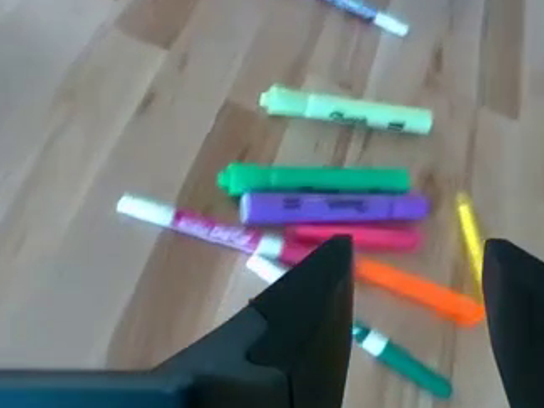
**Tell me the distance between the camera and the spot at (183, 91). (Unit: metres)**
0.357 m

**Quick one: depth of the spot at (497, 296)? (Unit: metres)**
0.091 m

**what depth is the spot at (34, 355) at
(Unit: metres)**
0.278 m

